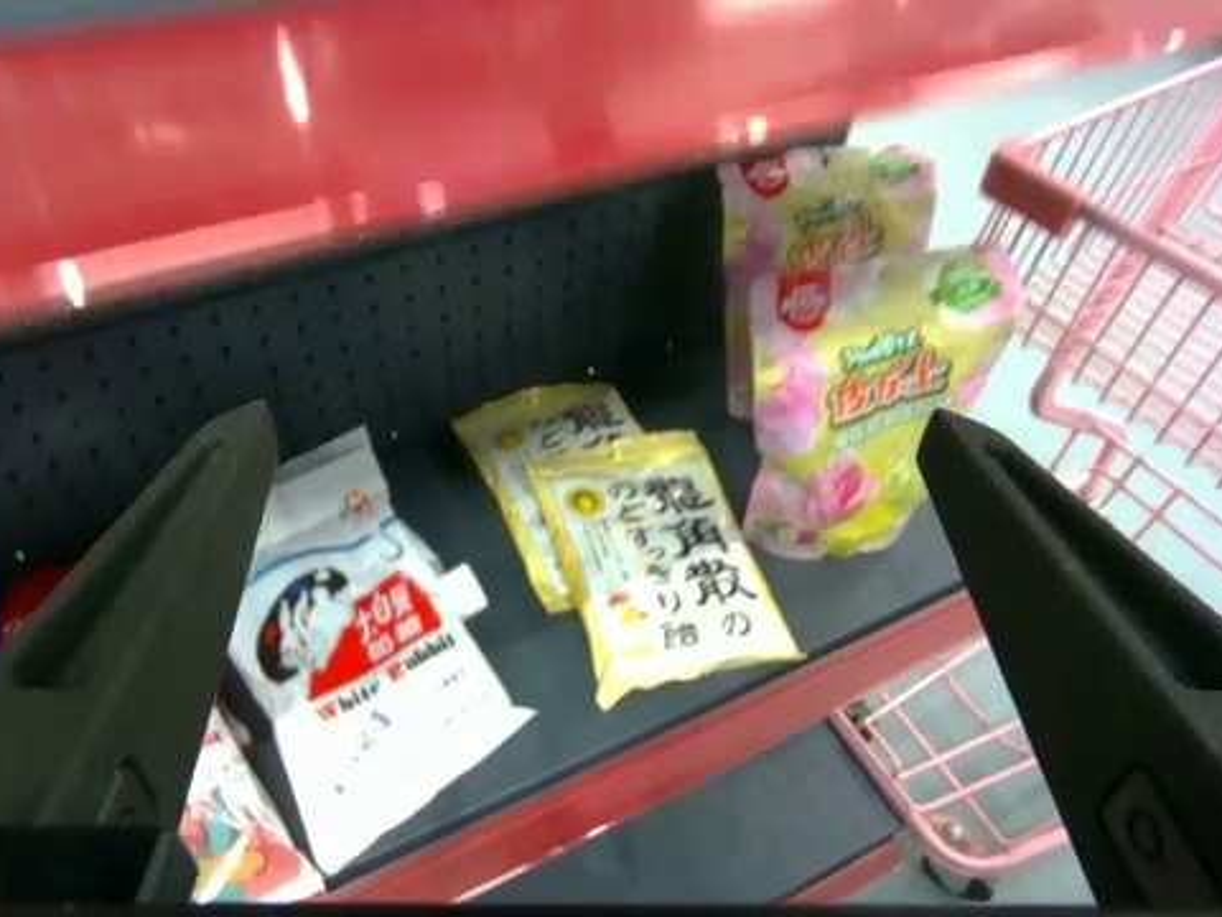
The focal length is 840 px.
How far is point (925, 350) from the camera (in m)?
0.498
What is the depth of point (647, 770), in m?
0.501
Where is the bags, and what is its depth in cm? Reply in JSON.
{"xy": [658, 561], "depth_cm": 54.0}
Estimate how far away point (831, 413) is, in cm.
50.6
